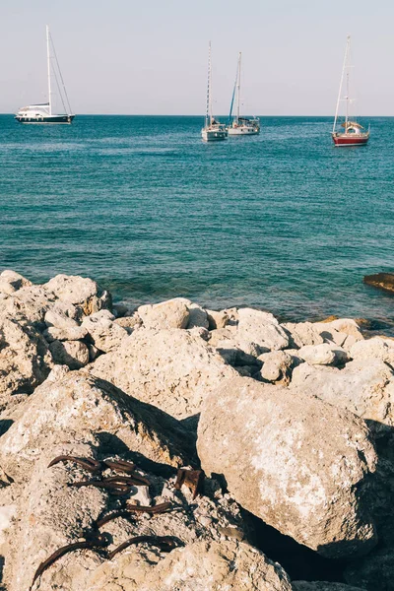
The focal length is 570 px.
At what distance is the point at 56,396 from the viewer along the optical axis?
6.19 metres

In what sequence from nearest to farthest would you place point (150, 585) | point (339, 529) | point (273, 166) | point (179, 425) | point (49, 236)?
1. point (150, 585)
2. point (339, 529)
3. point (179, 425)
4. point (49, 236)
5. point (273, 166)

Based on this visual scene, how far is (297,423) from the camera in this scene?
5.61m

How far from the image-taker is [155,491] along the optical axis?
17.7ft

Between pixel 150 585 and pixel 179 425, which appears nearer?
pixel 150 585

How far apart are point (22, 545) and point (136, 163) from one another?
70.1 meters

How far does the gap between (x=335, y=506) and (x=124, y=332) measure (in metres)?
7.56

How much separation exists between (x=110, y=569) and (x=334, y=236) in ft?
106

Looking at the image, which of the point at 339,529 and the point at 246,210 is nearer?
the point at 339,529

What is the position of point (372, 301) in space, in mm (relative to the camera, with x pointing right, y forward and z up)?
(7511, 24359, -274)

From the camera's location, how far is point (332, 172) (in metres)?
65.6

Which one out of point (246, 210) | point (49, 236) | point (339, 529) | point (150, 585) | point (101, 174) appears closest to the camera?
point (150, 585)

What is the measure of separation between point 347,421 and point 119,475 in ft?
7.57

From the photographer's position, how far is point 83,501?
4902 mm

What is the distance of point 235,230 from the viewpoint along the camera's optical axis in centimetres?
3559

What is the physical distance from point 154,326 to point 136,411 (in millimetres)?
3911

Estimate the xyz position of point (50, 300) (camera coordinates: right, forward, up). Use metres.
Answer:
(-3.90, 15.20, -0.14)

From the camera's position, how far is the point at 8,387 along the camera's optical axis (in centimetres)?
992

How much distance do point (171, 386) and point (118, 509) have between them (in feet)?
11.9

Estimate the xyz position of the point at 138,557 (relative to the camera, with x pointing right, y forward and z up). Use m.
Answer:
(-0.43, 4.21, -1.93)

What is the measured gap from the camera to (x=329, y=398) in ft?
27.2

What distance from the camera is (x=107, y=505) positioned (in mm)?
4953

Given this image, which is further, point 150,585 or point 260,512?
point 260,512
